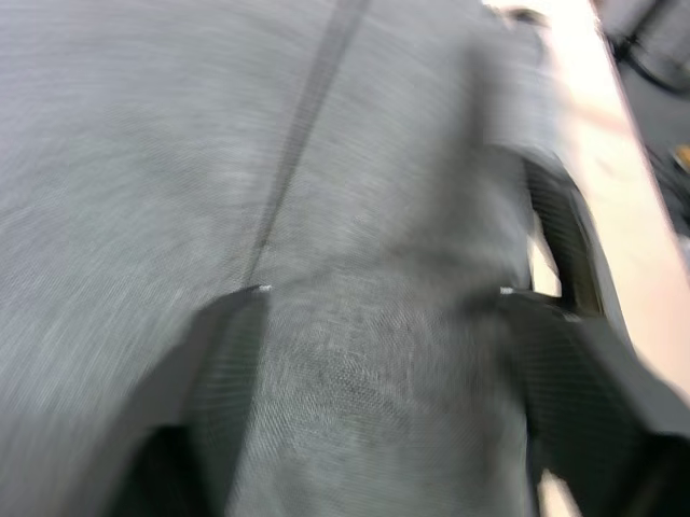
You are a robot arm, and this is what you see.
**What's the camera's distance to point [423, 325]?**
10.5 centimetres

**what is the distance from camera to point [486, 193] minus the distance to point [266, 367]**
3.2 centimetres

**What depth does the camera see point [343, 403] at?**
9.5 centimetres

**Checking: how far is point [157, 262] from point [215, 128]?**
4.6 centimetres

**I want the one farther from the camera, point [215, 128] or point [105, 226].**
Point [215, 128]

